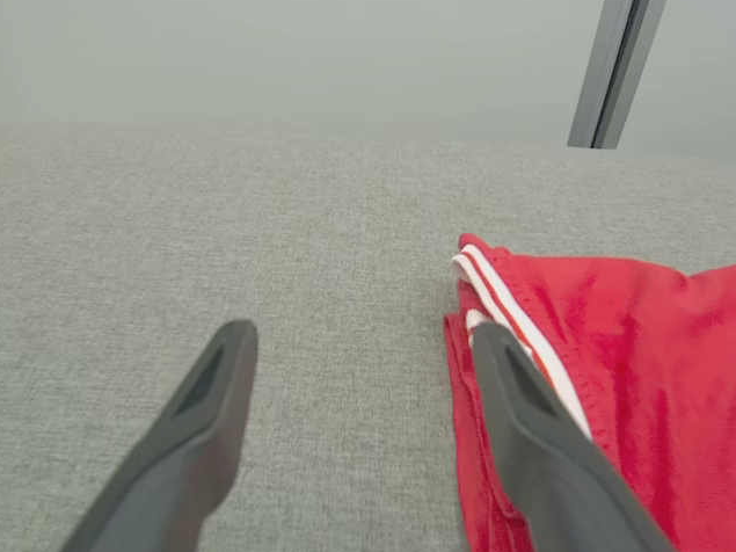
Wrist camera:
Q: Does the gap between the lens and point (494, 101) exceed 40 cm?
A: yes
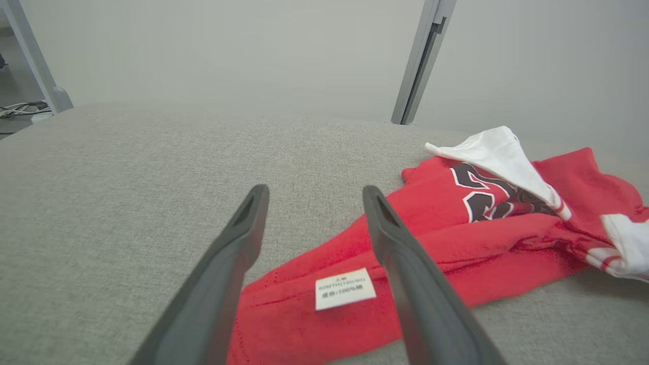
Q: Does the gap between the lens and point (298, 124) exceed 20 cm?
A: yes
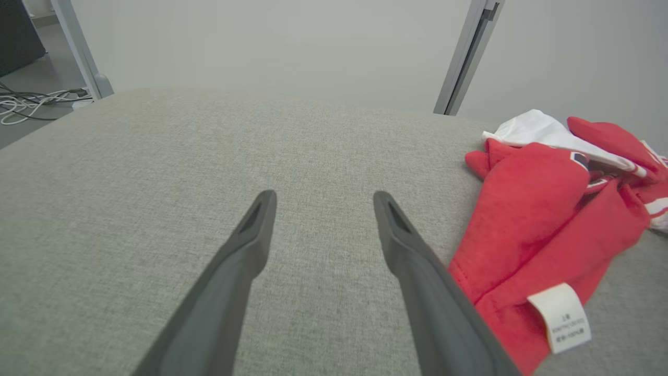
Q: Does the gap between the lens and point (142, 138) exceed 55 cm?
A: no
